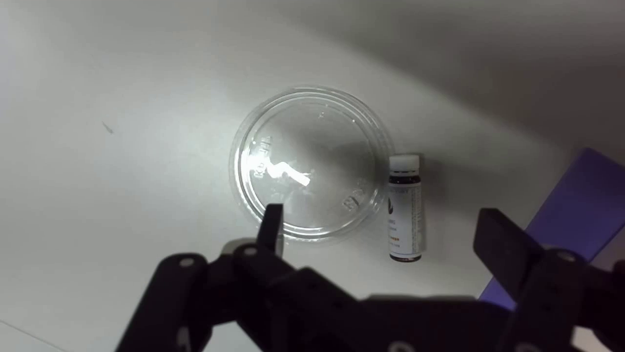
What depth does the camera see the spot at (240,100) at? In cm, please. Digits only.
27.7
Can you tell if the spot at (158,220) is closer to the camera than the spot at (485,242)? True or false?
false
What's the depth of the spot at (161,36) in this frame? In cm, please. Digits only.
27.3
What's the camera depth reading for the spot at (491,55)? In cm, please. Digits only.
26.1
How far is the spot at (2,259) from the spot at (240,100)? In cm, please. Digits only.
25.5
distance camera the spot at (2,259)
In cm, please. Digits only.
31.4
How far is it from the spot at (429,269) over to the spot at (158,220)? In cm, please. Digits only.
22.5
